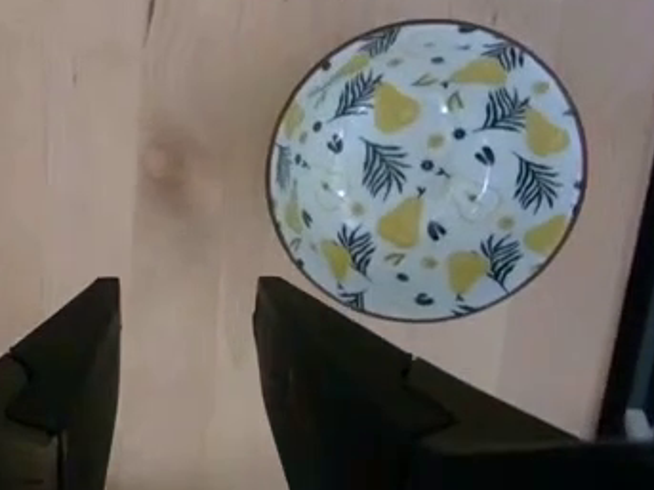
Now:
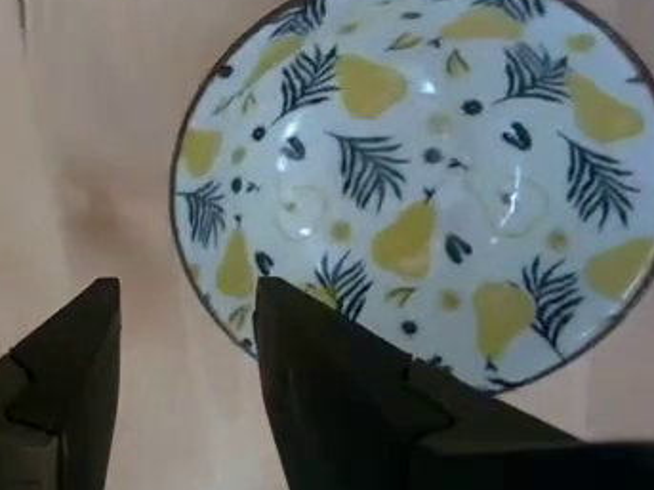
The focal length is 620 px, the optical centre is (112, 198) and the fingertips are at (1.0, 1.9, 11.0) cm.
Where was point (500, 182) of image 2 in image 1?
[469, 186]
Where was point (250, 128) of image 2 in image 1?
[314, 120]
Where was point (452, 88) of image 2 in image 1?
[449, 118]
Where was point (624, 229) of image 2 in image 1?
[550, 210]
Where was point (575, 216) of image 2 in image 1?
[519, 206]
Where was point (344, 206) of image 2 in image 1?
[361, 192]
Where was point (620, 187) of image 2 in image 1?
[550, 184]
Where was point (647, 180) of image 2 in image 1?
[567, 177]
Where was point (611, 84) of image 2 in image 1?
[553, 115]
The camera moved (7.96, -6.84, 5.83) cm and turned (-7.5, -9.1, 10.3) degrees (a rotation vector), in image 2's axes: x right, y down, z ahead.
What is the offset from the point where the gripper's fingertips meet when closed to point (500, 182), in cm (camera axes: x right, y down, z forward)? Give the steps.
Same point in image 1: (469, 186)
Lens distortion: small
With the camera's turn undone = (469, 186) rotated by (7.5, 9.1, -10.3) degrees = (606, 16)
Parallax in y = 16 - 182 = -166 px
Pixels from centre = 16 - 198 = -182 px
Depth = (focal length * move down - pixels from centre * move ahead) / parallax = (620 * (-6.84) - (-182) * 5.83) / (-166) = (-4240.8 - (-1061.06)) / (-166) = -3179.74 / (-166) = 19.2 cm
Right of the camera ≈ 12.2 cm
Down from the camera ≈ -0.5 cm
Offset = (right, down, depth) - fingertips = (12.2, -0.5, 19.2) - (1.0, 1.9, 11.0) = (11.2, -2.4, 8.2) cm
Is that point where the fingertips would close? no
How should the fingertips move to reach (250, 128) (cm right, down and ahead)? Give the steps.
Same point in image 1: (314, 120)
Lens distortion: small
With the camera's turn undone = (314, 120) rotated by (7.5, 9.1, -10.3) degrees = (411, -21)
Parallax in x = 411 - 250 = 161 px
Pixels from centre = 411 - 112 = 299 px
Depth = (focal length * move right - pixels from centre * move ahead) / parallax = (620 * 7.96 - 299 * 5.83) / 161 = (4935.2 - 1743.17) / 161 = 3192.03 / 161 = 19.8 cm
Right of the camera = (x - centre x) * depth / focal length = (250 - 112) * 19.8 / 620 = 4.4 cm
Down from the camera = (y - centre y) * depth / focal length = (128 - 198) * 19.8 / 620 = -2.2 cm
Offset = (right, down, depth) - fingertips = (4.4, -2.2, 19.8) - (1.0, 1.9, 11.0) = (3.4, -4.1, 8.8) cm
Is that point where the fingertips would close? no
